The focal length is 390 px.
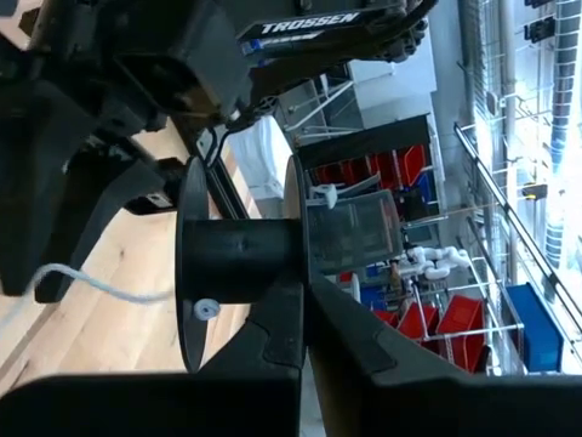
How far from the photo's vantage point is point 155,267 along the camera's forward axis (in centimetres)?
50.2

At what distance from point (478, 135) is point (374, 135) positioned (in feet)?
5.12

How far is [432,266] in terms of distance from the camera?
341.3 centimetres

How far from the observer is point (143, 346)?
1.465 ft

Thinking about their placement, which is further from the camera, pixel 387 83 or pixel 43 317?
pixel 387 83

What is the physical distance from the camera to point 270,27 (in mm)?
365

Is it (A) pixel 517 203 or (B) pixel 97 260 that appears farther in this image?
(A) pixel 517 203

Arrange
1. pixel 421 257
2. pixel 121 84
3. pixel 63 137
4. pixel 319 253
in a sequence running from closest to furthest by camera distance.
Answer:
1. pixel 63 137
2. pixel 121 84
3. pixel 319 253
4. pixel 421 257

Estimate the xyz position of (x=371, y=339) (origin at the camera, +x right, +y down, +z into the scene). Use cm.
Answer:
(1.4, 2.1, 6.9)

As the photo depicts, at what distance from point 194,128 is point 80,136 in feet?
1.70

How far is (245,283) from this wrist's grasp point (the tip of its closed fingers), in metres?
0.02

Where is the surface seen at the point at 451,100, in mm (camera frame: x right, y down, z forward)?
(1944, -1438, 4900)

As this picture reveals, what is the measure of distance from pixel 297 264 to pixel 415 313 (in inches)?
125.46

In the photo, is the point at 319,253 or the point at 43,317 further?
the point at 319,253

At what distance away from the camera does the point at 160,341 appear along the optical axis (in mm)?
478

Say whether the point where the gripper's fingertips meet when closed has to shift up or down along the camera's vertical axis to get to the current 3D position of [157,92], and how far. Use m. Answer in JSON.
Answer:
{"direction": "up", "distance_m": 0.080}

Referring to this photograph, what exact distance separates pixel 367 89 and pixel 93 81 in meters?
4.81

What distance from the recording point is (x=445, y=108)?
4939 millimetres

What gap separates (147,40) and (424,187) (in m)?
4.82

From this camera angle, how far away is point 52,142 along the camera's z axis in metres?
0.15

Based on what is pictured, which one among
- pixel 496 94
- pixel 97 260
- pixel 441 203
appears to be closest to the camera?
pixel 97 260

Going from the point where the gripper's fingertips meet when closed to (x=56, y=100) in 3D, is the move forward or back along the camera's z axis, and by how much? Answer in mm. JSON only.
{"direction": "forward", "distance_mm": 33}

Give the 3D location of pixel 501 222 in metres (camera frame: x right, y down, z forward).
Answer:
(2.562, 0.054, 4.954)

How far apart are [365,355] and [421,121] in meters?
4.56

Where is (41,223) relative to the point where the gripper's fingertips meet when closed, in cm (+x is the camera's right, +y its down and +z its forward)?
(-10.2, -1.7, 3.9)

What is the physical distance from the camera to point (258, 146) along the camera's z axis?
1.76m

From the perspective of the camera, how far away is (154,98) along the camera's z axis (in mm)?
194
